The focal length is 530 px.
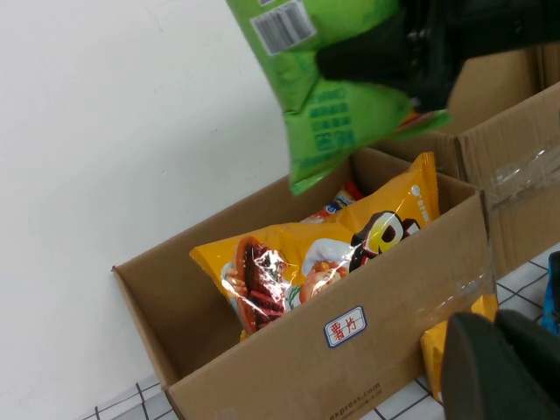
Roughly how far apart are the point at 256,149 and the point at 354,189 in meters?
0.125

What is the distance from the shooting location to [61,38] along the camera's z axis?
477 millimetres

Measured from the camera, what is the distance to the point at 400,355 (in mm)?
478

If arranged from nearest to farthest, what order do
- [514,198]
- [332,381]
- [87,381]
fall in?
1. [332,381]
2. [514,198]
3. [87,381]

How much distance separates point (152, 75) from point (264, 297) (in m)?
0.249

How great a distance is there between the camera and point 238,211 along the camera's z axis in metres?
0.596

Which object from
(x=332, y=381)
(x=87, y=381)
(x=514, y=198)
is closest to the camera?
(x=332, y=381)

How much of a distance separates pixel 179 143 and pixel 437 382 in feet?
1.123

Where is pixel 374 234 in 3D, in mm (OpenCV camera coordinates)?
(85, 16, 457)

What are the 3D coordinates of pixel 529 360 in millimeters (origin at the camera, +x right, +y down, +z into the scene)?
(44, 25, 93)

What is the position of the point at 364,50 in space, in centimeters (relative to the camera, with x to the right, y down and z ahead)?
(4.8, -9.2, 29.3)

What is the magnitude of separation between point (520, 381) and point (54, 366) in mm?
577

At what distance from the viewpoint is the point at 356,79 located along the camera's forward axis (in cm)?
30.4

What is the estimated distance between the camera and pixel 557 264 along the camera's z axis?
503 mm

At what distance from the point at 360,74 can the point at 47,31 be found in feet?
1.025

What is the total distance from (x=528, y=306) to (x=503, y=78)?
0.321m

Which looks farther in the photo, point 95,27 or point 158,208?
point 158,208

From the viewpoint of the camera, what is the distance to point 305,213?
2.085 feet

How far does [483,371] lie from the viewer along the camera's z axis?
0.280 feet

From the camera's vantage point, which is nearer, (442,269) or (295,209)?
(442,269)

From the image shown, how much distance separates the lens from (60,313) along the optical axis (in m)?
0.556

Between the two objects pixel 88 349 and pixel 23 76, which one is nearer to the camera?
pixel 23 76

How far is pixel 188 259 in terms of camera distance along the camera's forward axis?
586 millimetres
